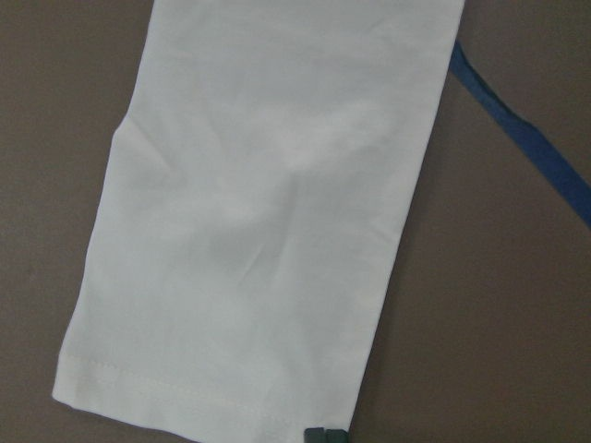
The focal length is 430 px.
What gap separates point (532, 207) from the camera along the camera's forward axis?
15.9cm

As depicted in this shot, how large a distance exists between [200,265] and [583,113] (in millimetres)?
158

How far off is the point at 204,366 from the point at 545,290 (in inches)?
5.17

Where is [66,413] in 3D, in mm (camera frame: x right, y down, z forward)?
(-94, 78, 175)

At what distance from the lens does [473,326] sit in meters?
0.16

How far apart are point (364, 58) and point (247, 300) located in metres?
0.11

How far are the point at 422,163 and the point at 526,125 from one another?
0.135ft

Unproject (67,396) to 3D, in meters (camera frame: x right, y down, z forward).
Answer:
(-0.094, 0.071, 0.176)

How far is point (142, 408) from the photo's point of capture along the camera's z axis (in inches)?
6.79

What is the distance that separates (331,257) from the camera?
166 millimetres

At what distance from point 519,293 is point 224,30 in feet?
0.52

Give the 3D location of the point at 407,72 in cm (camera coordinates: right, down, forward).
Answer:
(4.4, -6.0, 17.0)

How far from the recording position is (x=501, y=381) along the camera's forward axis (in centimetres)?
15.3

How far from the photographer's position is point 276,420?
164 millimetres

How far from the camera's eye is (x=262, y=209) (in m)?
0.17

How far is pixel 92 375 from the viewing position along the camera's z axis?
0.578 ft

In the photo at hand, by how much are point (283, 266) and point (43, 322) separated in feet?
0.35

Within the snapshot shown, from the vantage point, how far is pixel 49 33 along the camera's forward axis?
0.20 metres
